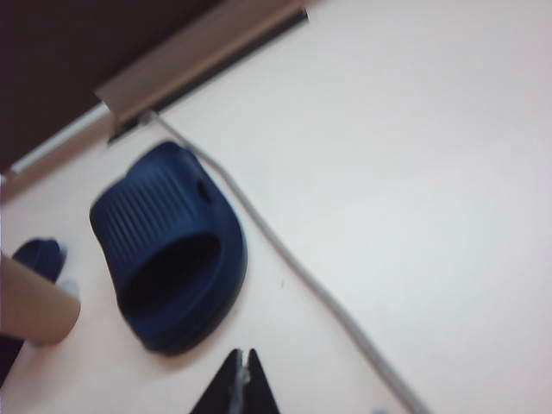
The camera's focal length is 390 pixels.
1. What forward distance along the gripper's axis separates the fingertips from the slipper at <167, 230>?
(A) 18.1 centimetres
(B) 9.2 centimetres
(A)
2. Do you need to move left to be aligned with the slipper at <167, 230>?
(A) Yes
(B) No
(A)
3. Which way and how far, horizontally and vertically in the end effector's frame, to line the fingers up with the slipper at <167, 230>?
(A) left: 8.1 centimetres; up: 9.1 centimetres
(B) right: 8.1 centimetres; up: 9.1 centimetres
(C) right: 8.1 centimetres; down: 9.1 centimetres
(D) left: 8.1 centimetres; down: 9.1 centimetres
(D)
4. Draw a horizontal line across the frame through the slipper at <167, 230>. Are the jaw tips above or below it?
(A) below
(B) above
(A)
